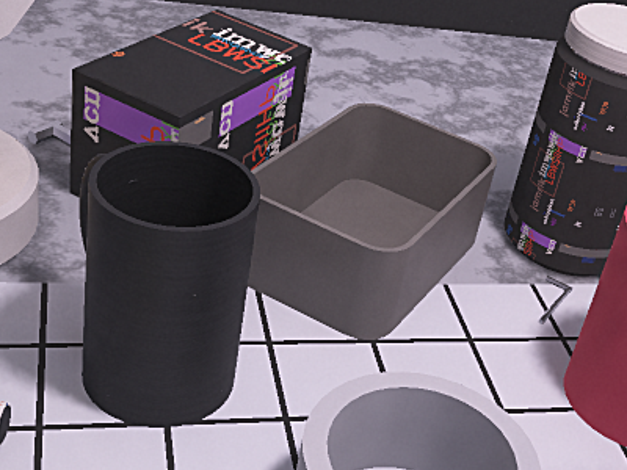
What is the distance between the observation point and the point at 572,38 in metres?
0.559

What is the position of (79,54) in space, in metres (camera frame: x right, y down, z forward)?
(-0.166, -0.128, 0.759)

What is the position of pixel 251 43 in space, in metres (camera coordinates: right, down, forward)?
(-0.037, -0.114, 0.628)

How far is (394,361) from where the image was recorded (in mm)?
528

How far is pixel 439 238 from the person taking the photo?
1.820 ft

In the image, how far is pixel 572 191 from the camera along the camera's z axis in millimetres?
581

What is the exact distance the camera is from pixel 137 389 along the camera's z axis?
456 mm

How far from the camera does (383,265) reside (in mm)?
512

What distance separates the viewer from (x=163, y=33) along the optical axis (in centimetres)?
62.0

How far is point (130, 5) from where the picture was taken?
843 mm

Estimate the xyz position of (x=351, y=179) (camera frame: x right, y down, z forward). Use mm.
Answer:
(24, -35, 664)

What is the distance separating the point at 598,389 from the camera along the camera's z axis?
19.58 inches
